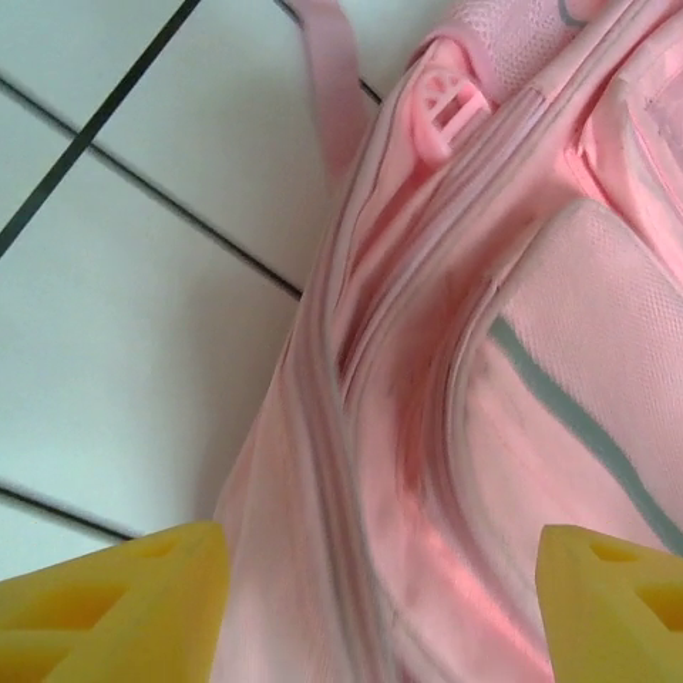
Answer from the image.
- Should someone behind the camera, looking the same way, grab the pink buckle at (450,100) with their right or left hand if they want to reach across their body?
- Left.
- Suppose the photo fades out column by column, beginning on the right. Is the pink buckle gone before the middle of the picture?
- Yes.
